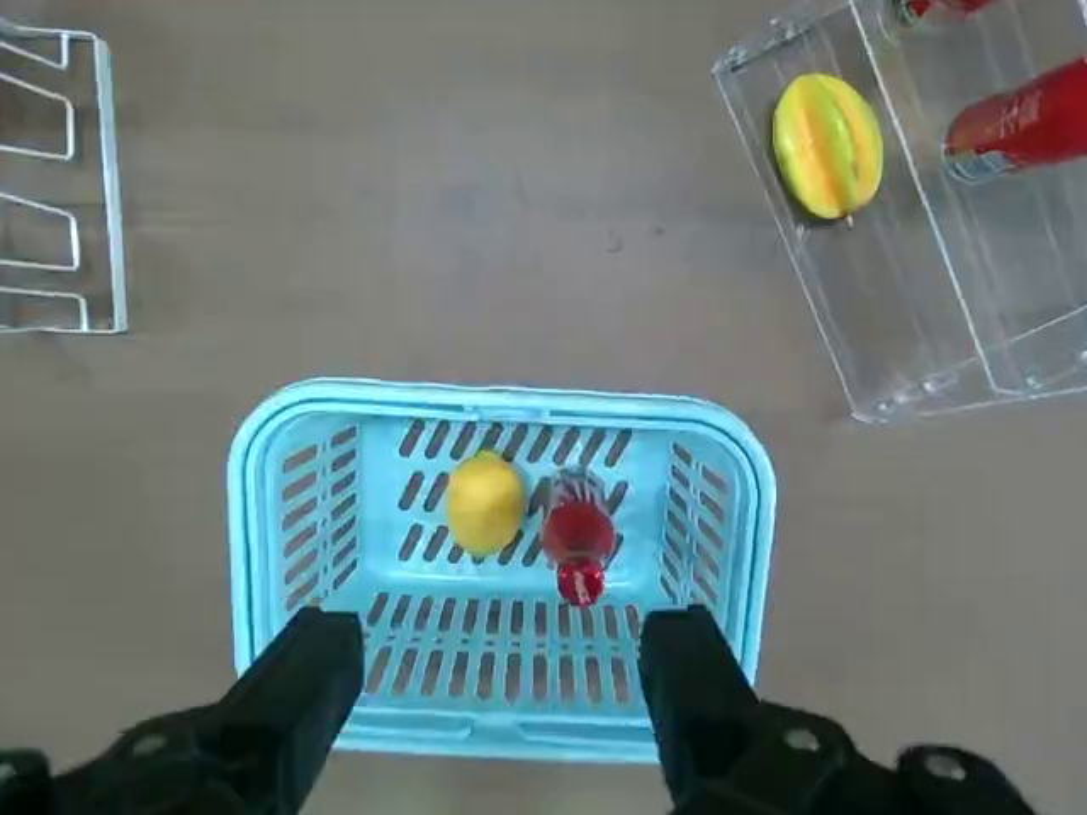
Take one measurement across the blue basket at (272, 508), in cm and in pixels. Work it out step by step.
True size ~ 32.1 cm
Edge pixels: (228, 558), (766, 587)
Apparent size = sqrt((766 - 228)**2 + (587 - 558)**2) = 539 px
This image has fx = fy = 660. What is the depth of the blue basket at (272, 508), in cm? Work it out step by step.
Distance = focal length * true size / apparent size = 660 * 32.1 / 539 = 39.3 cm
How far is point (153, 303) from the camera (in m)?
0.539
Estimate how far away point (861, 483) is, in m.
0.567
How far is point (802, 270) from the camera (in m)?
0.534
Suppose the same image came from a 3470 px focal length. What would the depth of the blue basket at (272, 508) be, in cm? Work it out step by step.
Distance = focal length * true size / apparent size = 3470 * 32.1 / 539 = 206.7 cm
